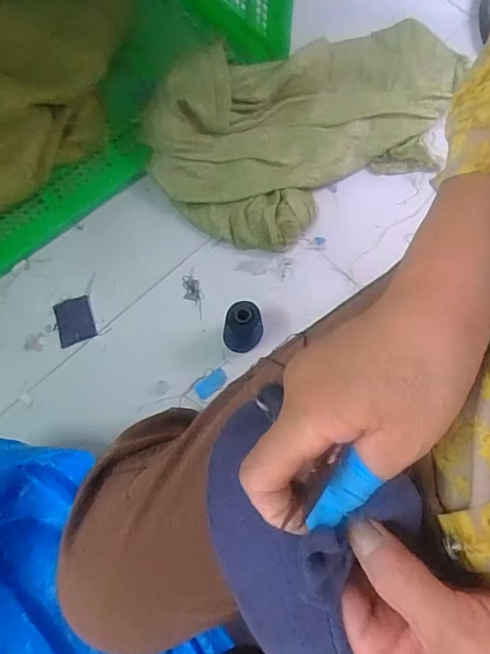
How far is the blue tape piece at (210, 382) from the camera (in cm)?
81.5
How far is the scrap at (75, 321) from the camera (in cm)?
84.7
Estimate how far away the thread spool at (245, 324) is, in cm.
78.2
